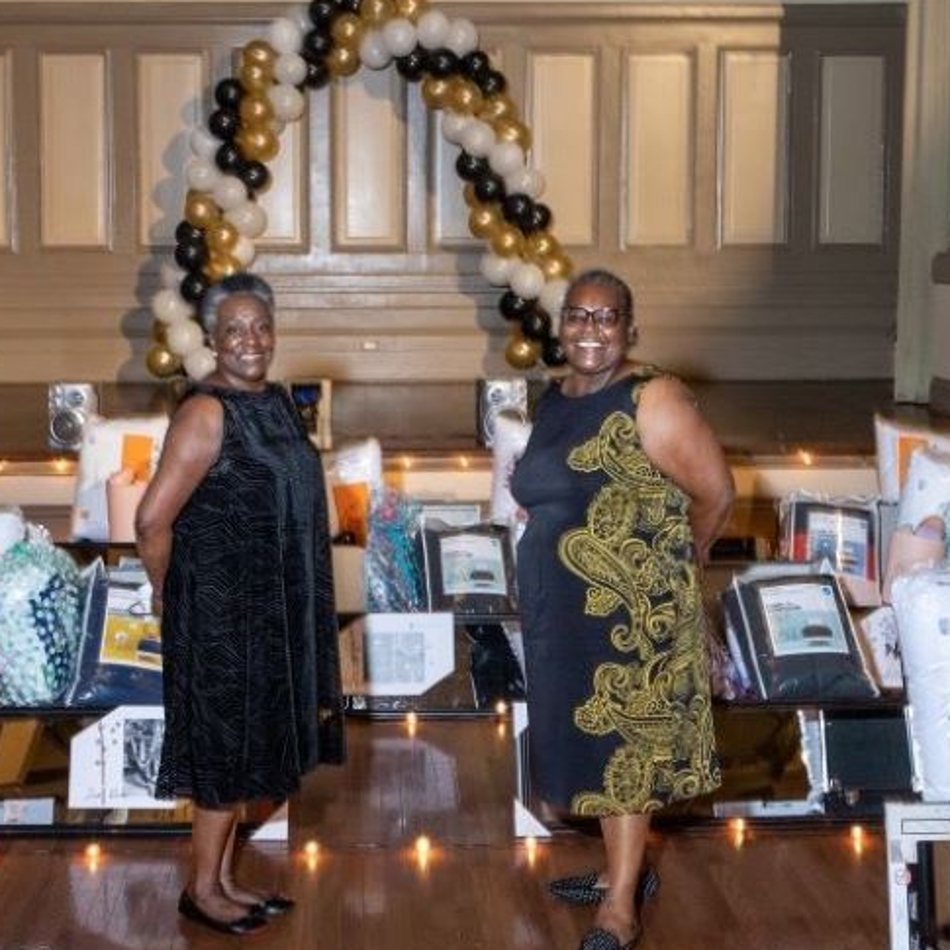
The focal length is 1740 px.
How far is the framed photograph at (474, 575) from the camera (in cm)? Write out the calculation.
Endpoints: (425, 567), (514, 567)
Physical size ≈ 22.3 cm
Size in pixels = 514 - 425 = 89 px
Distance = focal length · physical size / size in pixels = 1740 · 22.3 / 89 = 436.0 cm
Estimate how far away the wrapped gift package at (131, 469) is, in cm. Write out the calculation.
Endpoints: (128, 417), (96, 542)
Physical size ≈ 36.6 cm
Size in pixels = √((128 - 96)² + (542 - 417)²) = 129 px
Distance = focal length · physical size / size in pixels = 1740 · 36.6 / 129 = 493.7 cm
